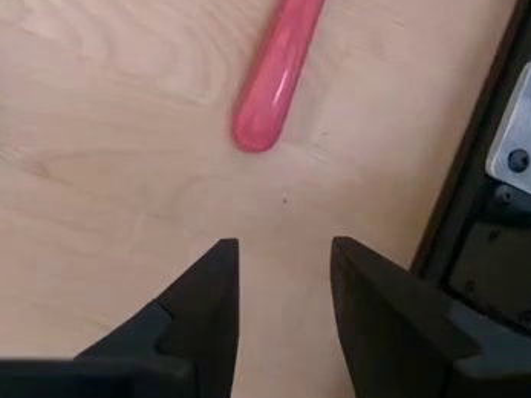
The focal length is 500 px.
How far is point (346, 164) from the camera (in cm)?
19.6
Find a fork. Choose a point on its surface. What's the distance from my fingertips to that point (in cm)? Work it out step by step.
Where the fingertips would meet: at (281, 254), depth ≈ 10.9 cm
Fork: at (289, 31), depth ≈ 17.9 cm
Ahead = object depth - fingertip depth = 17.9 - 10.9 = 7.0 cm
Right of the fingertips ≈ 1.0 cm
Down from the fingertips ≈ -6.9 cm
Total distance = sqrt(ahead^2 + right^2 + down^2) = sqrt(7.0^2 + 1.0^2 + (-6.9)^2) = 9.9 cm
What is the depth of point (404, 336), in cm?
6.8
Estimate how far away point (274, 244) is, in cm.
19.4
